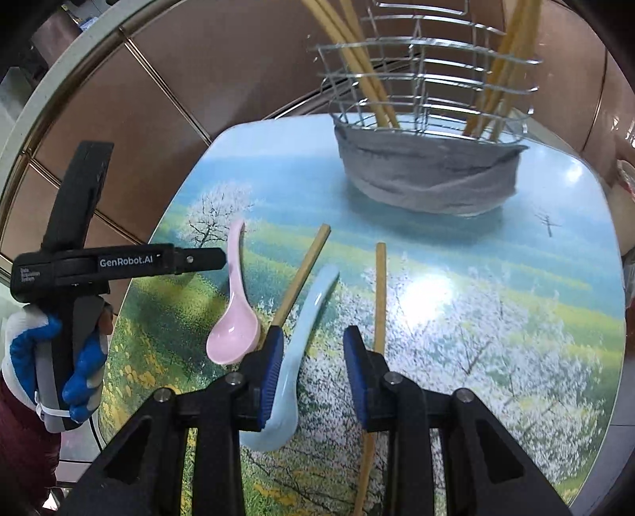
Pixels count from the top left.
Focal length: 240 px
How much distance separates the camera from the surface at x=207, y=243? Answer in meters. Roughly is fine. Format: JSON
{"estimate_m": 0.25}
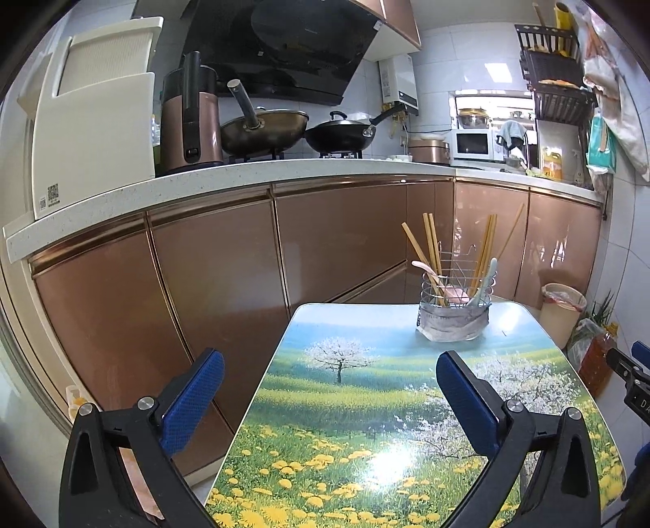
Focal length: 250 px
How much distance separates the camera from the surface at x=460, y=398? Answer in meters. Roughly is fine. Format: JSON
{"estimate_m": 0.08}
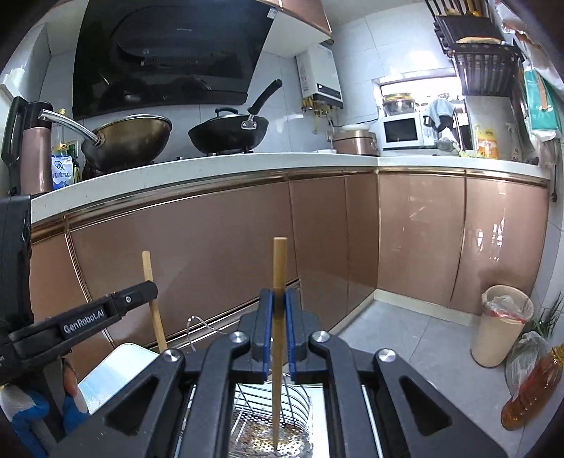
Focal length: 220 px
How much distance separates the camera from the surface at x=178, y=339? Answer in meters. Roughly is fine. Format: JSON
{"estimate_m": 0.43}
